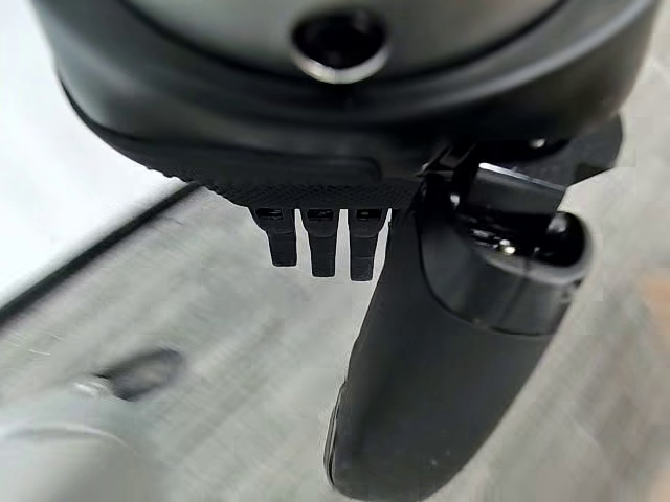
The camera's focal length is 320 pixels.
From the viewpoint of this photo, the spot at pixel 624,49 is 3.8 cm away.
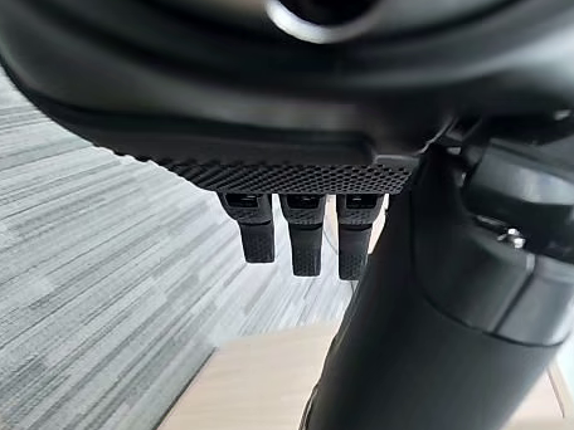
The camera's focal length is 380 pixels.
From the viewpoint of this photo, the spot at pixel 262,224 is 15.8 cm away.
